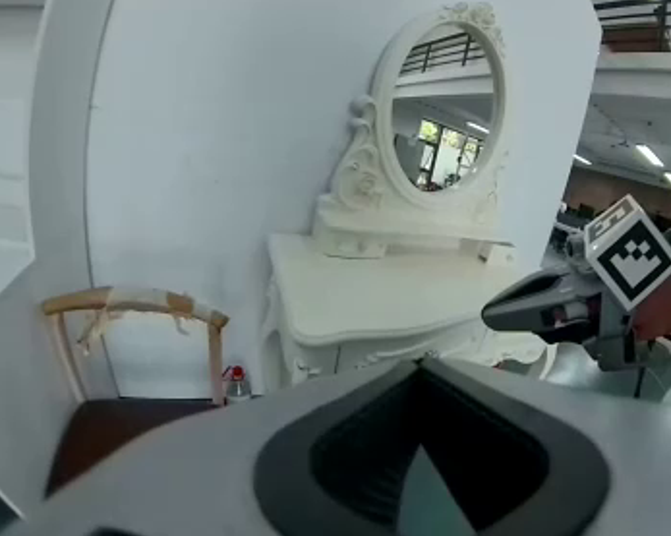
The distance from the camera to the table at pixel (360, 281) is 25.8in.
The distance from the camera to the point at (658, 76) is 53.9in.
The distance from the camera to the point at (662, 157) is 114.5in.
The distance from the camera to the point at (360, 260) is 30.3in.
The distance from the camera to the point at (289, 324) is 19.4in.
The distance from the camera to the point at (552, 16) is 27.6in.
